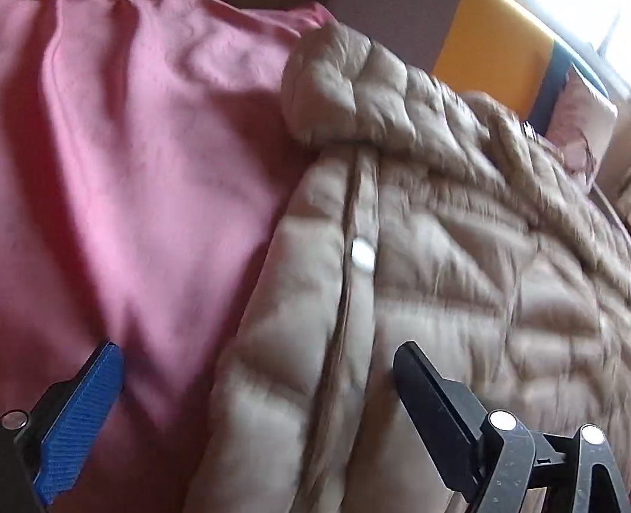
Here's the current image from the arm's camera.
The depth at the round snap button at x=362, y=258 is 15 centimetres.
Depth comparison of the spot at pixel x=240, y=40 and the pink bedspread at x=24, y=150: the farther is the spot at pixel x=240, y=40.
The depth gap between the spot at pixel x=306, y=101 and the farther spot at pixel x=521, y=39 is 65 centimetres.
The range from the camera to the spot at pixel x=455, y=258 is 17 centimetres.
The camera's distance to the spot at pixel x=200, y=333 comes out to 13 centimetres.
